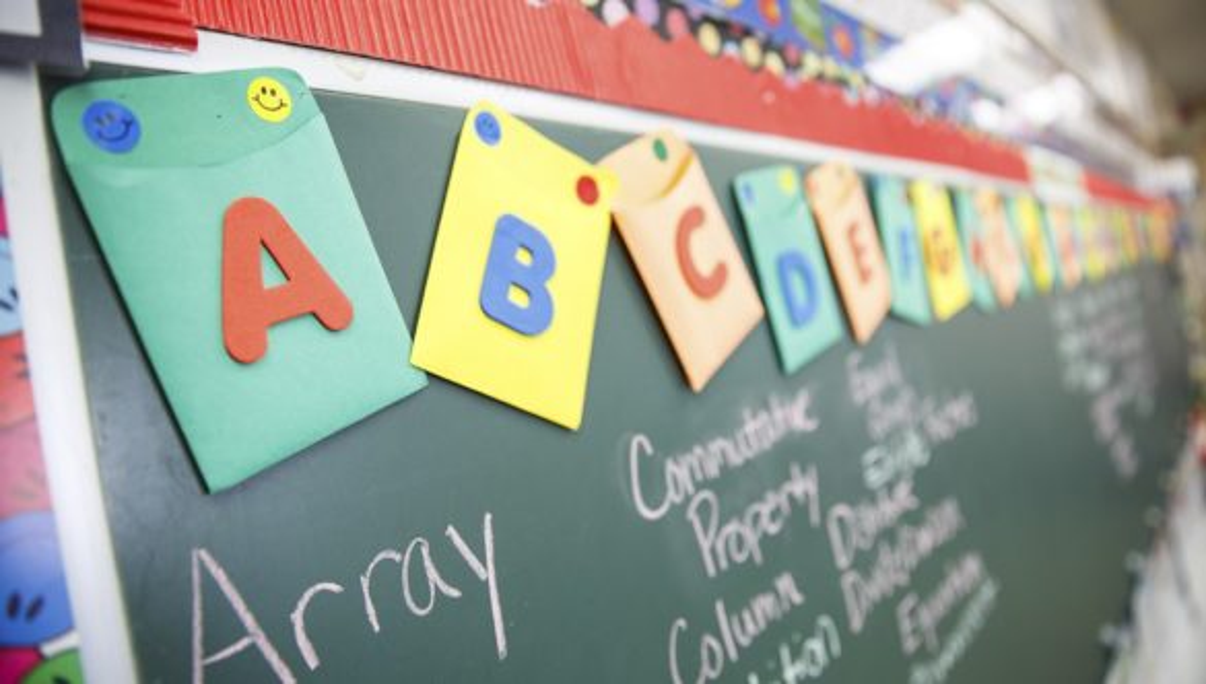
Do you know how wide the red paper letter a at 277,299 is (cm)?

Around 4.3 centimetres.

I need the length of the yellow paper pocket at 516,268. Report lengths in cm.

Around 12.3 centimetres.

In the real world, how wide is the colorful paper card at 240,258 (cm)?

Around 8.3 centimetres.

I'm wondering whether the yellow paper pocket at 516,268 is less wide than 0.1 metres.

Yes.

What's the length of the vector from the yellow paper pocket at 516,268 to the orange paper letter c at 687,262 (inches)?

Around 4.2 inches.

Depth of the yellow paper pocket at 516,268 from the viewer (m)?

Around 0.331 metres.

